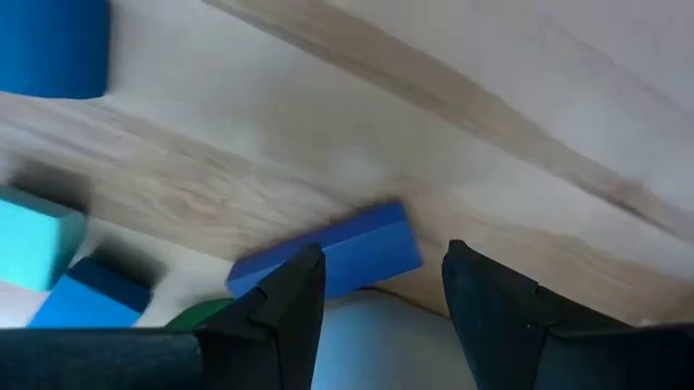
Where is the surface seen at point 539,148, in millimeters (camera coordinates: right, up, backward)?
(73, 19, -134)

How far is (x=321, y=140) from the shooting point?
0.414ft

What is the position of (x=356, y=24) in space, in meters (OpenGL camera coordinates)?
(0.002, 0.055, -0.110)

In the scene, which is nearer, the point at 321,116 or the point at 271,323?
the point at 271,323

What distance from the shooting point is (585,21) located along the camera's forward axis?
4.48 inches

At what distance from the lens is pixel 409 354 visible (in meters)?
0.126

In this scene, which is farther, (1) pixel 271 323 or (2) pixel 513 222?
(2) pixel 513 222

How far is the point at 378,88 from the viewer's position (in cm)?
11.9

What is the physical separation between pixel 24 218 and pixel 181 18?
82 millimetres

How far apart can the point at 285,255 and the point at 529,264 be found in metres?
0.111

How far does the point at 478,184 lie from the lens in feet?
0.457

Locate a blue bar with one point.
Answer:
(330, 257)

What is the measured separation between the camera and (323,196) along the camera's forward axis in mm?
137

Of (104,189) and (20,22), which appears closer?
(20,22)

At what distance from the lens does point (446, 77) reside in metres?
0.119

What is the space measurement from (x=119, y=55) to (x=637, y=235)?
0.712 feet

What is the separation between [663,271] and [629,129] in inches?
3.34

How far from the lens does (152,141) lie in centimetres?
12.2
